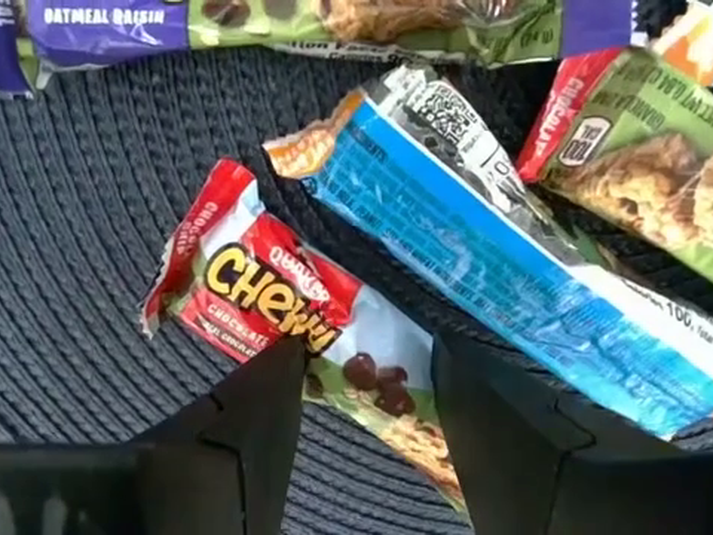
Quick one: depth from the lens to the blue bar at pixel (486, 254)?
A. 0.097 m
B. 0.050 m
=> A.
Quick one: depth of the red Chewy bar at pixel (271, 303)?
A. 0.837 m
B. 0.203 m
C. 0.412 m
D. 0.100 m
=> D.
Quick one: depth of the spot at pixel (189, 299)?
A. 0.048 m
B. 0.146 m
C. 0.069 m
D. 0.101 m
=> D.
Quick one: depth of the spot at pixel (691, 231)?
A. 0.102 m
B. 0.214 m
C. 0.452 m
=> A.
